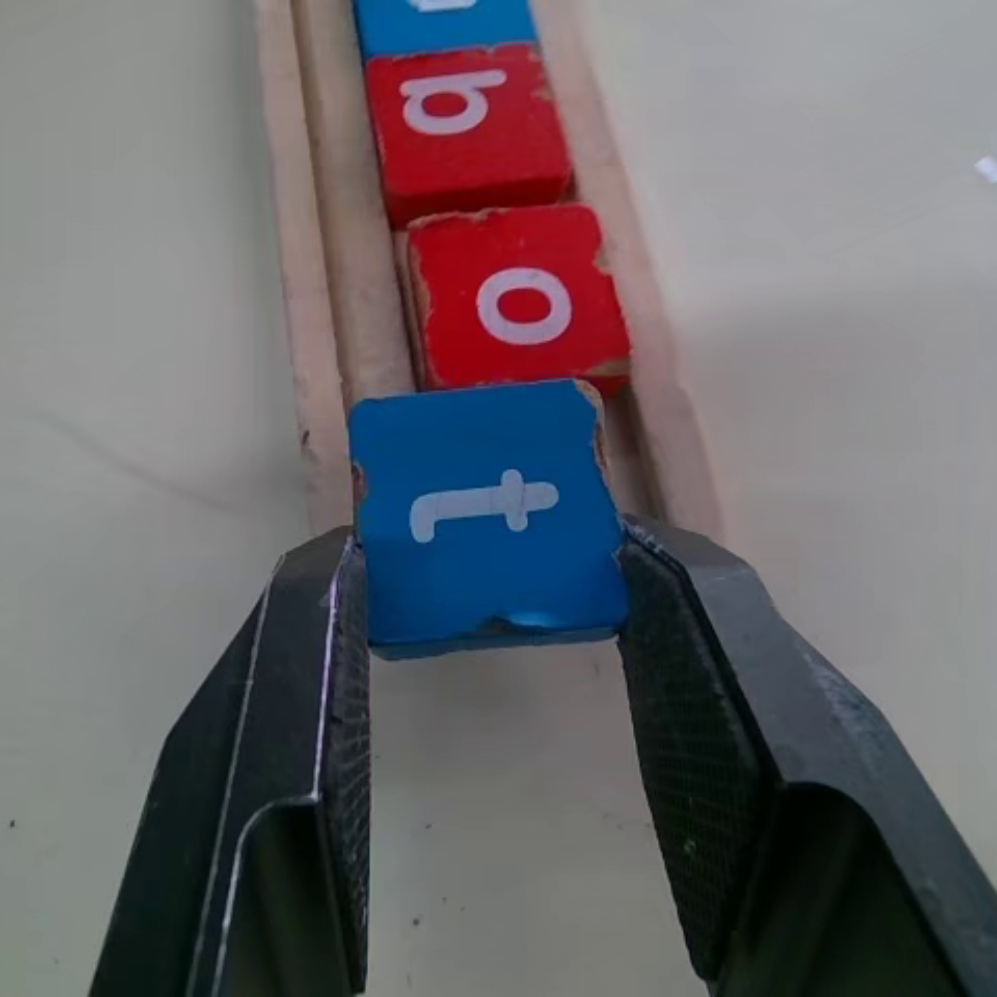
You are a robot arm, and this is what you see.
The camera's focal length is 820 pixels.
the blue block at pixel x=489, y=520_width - 31 millimetres
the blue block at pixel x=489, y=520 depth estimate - 97 millimetres
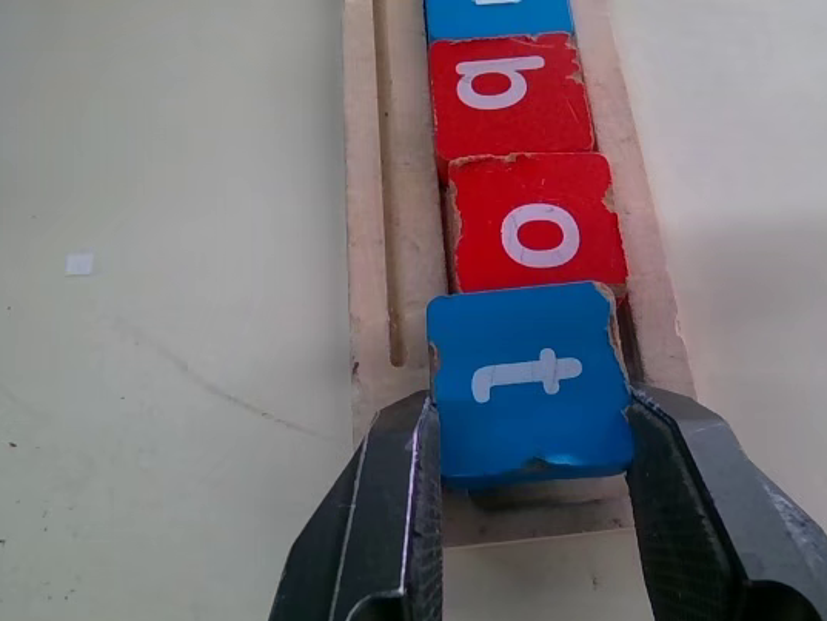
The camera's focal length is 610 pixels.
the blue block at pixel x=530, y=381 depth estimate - 95 millimetres
